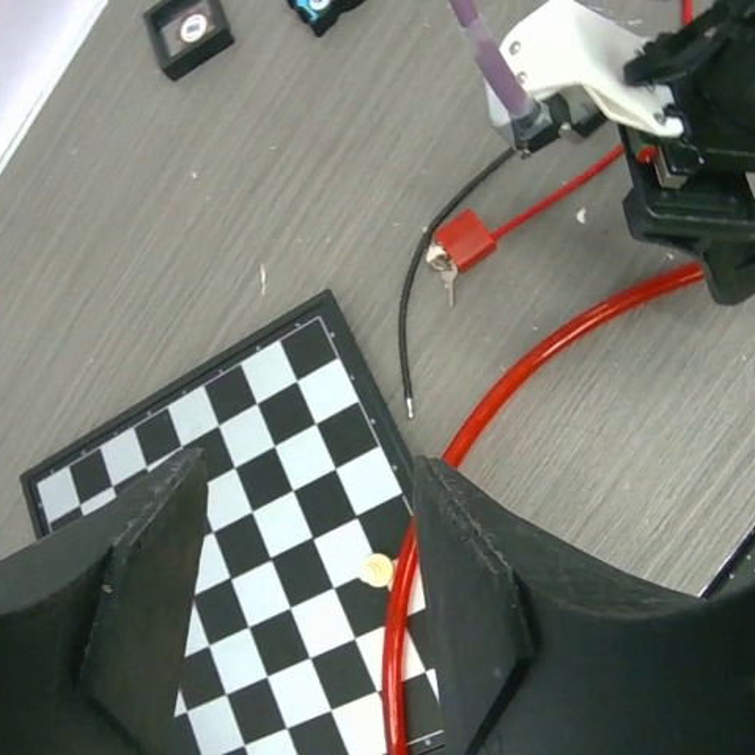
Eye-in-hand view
Is the chessboard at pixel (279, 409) found on the right side of the jaws from the camera's view? -> No
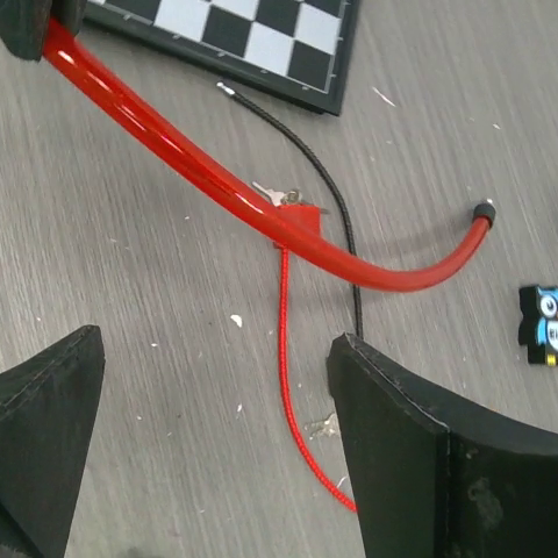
Is the chessboard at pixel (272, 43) found on the right side of the jaws from the camera's view? -> Yes
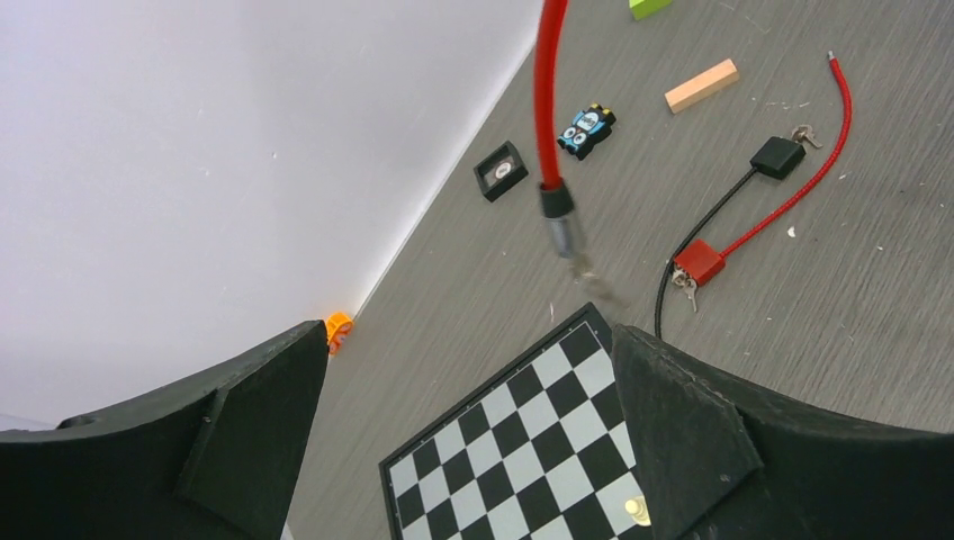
Is the chessboard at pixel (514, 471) found on the right side of the jaws from the camera's view? -> Yes
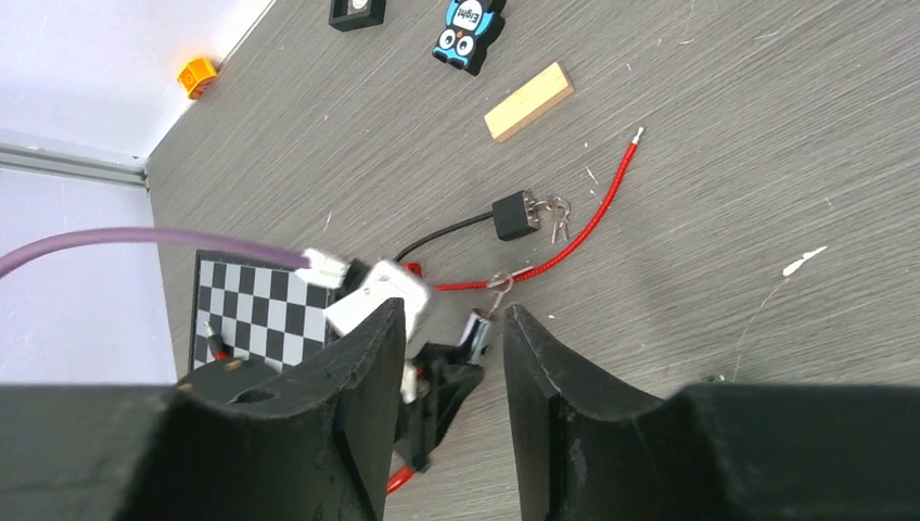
Is the small black box at pixel (515, 219) found on the right side of the jaws from the camera's view? -> Yes
